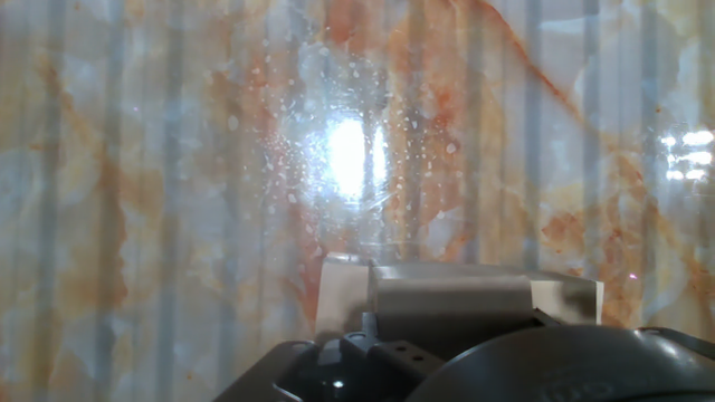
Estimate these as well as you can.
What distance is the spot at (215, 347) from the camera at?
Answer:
The spot at (215, 347) sits about 37.7 centimeters away.
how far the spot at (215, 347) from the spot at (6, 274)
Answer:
My estimate is 16.5 centimeters.
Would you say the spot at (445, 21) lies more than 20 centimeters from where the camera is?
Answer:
Yes
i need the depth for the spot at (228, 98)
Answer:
The spot at (228, 98) sits about 38.4 centimeters away.
